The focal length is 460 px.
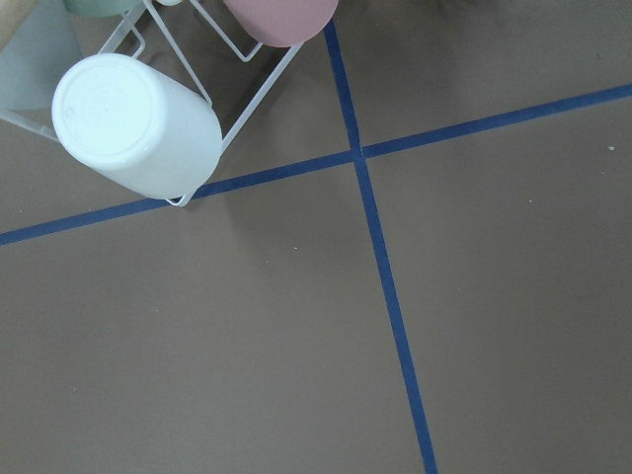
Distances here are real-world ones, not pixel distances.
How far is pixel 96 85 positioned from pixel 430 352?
0.297 metres

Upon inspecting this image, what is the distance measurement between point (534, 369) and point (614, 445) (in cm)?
8.6

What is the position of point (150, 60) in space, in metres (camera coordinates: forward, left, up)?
(0.386, 0.139, 0.150)

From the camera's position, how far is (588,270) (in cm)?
36.4

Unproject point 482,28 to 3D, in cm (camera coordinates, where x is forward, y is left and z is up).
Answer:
(37.2, -13.4, 17.2)

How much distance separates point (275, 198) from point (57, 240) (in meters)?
0.188

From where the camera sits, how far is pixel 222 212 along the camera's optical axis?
1.250 ft

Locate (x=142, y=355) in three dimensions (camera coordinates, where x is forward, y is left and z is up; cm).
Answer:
(38.2, 14.5, -9.7)

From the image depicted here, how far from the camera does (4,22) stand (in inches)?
8.34

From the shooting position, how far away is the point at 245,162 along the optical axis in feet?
1.250

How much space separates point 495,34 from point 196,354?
35.8cm

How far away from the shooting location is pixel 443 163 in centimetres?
37.2

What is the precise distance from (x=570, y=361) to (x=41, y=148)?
0.469 metres

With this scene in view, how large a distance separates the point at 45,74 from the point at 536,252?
371 mm

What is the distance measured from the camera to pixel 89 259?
0.386 m

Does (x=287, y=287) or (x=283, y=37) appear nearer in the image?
(x=283, y=37)

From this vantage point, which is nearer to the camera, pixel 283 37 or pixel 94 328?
pixel 283 37

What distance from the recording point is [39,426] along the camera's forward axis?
1.267ft

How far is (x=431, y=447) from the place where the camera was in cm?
36.9

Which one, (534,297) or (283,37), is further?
(534,297)

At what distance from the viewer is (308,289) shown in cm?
37.6
